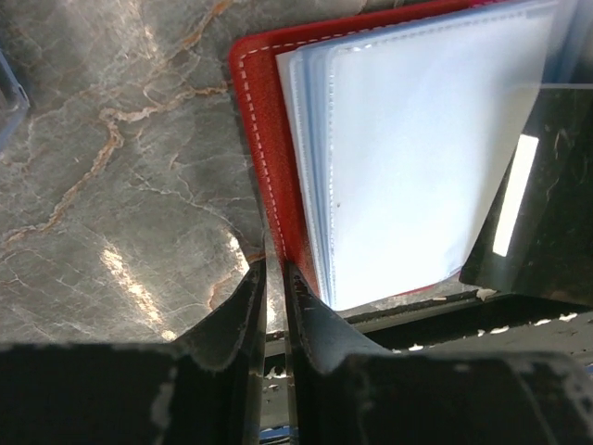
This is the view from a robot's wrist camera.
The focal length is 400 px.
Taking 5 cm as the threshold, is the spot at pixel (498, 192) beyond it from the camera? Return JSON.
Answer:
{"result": true}
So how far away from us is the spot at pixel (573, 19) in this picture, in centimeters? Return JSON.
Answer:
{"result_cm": 10.1}
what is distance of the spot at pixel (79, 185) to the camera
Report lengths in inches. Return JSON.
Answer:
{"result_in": 4.6}
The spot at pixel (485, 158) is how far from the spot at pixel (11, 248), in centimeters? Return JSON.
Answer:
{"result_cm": 15.3}
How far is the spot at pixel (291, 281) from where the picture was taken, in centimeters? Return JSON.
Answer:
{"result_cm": 12.4}
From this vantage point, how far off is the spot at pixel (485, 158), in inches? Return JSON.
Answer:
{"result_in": 4.7}
